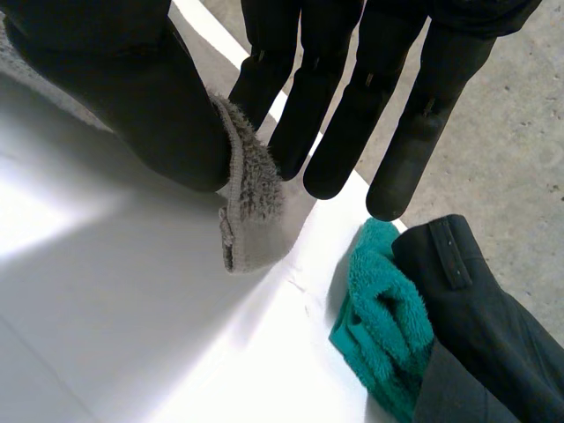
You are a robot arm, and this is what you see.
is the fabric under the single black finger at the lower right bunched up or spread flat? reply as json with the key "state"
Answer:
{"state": "bunched up"}
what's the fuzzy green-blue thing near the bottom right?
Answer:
a cloth or small towel
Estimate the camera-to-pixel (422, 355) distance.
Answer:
21.7 cm
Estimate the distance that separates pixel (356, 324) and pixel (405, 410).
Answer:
6.0 cm
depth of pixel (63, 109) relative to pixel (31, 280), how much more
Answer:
4.7 cm
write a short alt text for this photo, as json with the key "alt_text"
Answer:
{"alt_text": "black robotic fingers and two cloths, one grey and one teal, over a white surface"}
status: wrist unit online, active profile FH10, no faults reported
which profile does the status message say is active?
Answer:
FH10
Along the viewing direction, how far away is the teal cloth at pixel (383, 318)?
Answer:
22.4 cm
